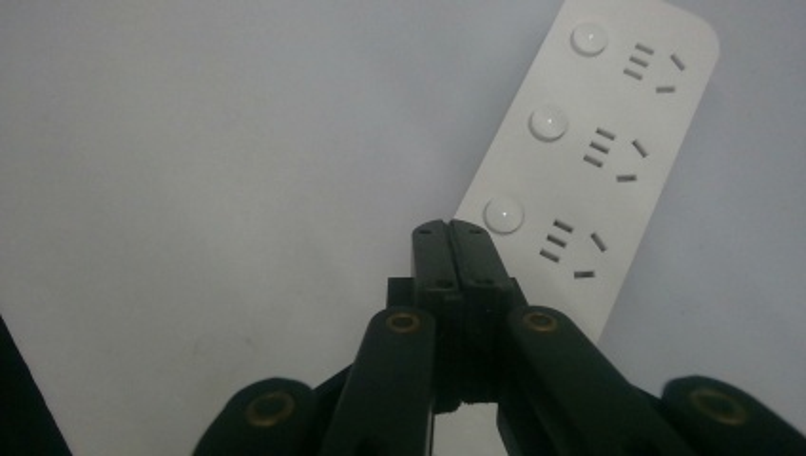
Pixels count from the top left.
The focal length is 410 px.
[INFO] the round white button camera distance (millimeters): 159
[INFO] the round white button breadth (millimeters): 15
